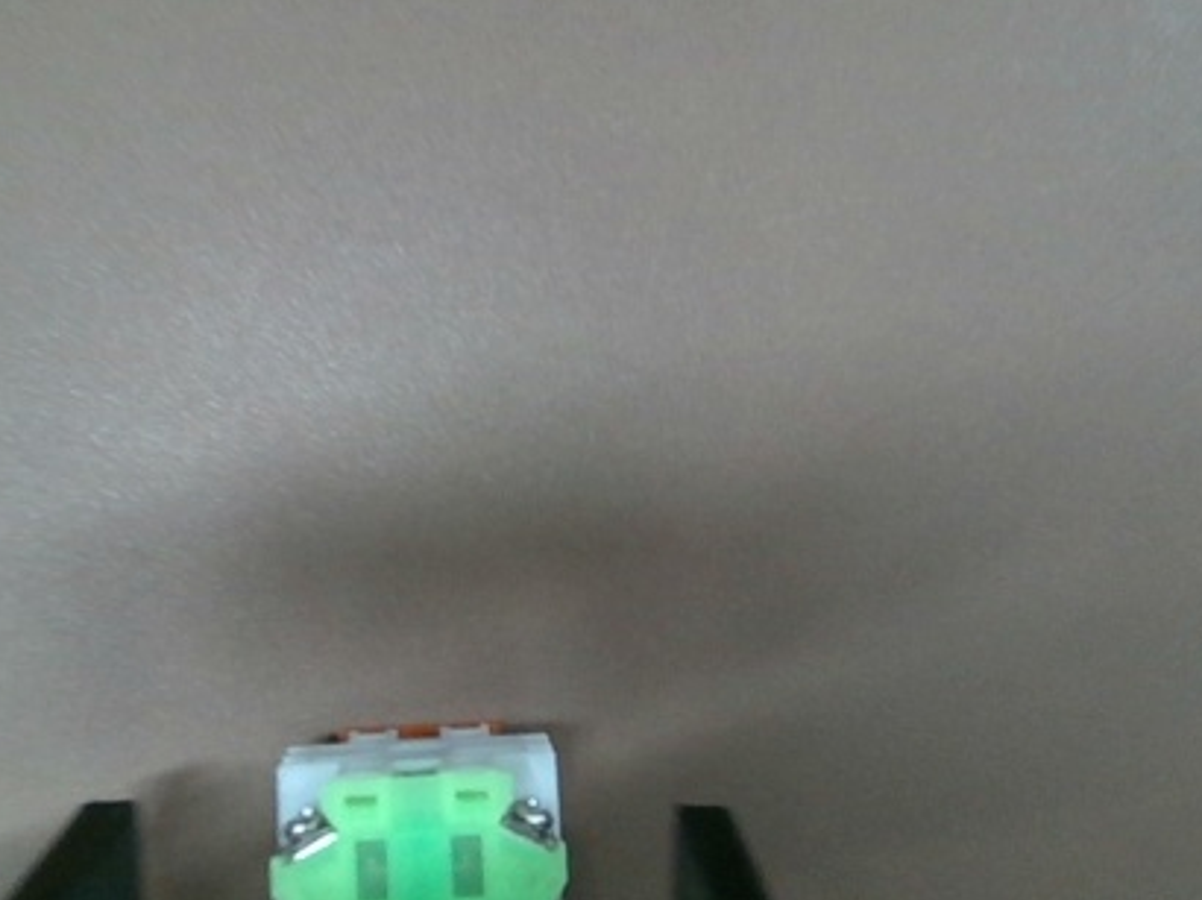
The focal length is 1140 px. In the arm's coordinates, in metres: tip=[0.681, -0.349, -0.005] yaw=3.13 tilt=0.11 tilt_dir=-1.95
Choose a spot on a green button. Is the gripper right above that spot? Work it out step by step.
Green button: at (417, 892)
Where the gripper would land: (406, 849)
Error right in the image: about 0.002 m
Error up in the image: about 0.002 m
Image right, in the arm's axes = (cos(yaw), sin(yaw)) = (cos(3.13), sin(3.13)) = (-1.000, 0.012)
Image up, in the arm's axes = (-sin(yaw), cos(yaw)) = (-0.012, -1.000)
Move = error right * image right + error up * image up = 0.002 * (-1.000, 0.012) + 0.002 * (-0.012, -1.000) = (-0.002, -0.002) m
New position = tip + move = (0.681, -0.349) + (-0.002, -0.002) = (0.679, -0.351) m
Length of the move = sqrt((-0.002)^2 + (-0.002)^2) = 0.003 m
Lined up (within 0.02 m)? 0.003 < 0.02, so yes
